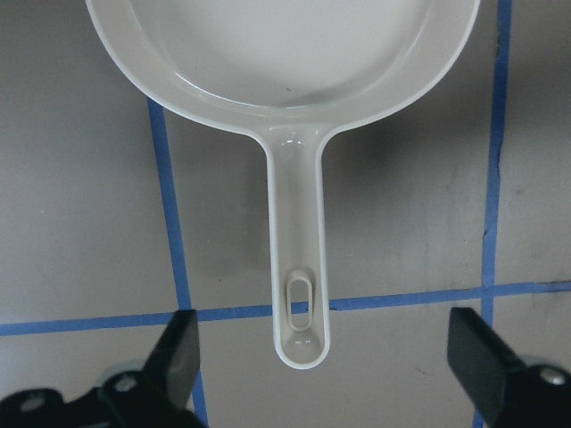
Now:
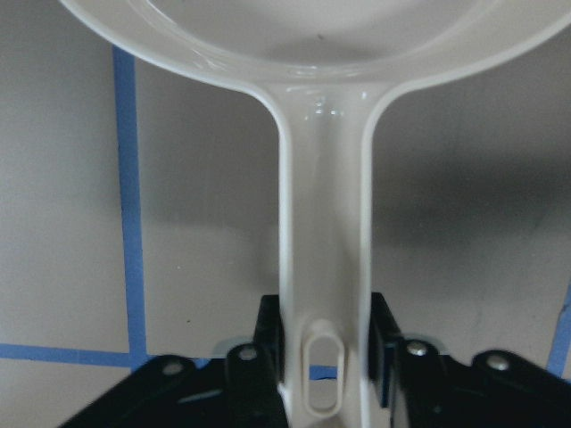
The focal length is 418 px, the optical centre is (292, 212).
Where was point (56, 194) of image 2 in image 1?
[115, 201]
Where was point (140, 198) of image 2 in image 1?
[175, 195]
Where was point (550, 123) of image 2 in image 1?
[449, 104]
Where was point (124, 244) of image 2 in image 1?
[167, 230]
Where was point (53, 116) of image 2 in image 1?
[108, 145]
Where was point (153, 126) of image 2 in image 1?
[179, 143]
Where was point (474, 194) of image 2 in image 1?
[407, 160]
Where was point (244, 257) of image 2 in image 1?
[254, 227]
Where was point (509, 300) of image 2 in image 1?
[445, 231]
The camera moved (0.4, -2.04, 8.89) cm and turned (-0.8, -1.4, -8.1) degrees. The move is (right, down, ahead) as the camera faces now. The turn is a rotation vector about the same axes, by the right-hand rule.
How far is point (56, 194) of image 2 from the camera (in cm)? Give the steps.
Same point in image 1: (115, 201)
Lens distortion: small
With the camera's turn undone = (115, 201) rotated by (0.8, 1.4, 8.1) degrees = (130, 171)
Disparity in x = 130 - 56 = 74 px
Pixels from centre = 130 - 292 = -162 px
Depth = (focal length · move right - pixels from centre · move ahead) / disparity = (418 · 0.4 - (-162) · 8.89) / 74 = (167.2 - (-1440.18)) / 74 = 1607.38 / 74 = 21.7 cm
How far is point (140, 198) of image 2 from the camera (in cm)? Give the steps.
Same point in image 1: (175, 195)
Lens distortion: small
With the camera's turn undone = (175, 195) rotated by (0.8, 1.4, 8.1) degrees = (190, 174)
Disparity in x = 190 - 140 = 50 px
Pixels from centre = 190 - 292 = -102 px
Depth = (focal length · move right - pixels from centre · move ahead) / disparity = (418 · 0.4 - (-102) · 8.89) / 50 = (167.2 - (-906.78)) / 50 = 1073.98 / 50 = 21.5 cm
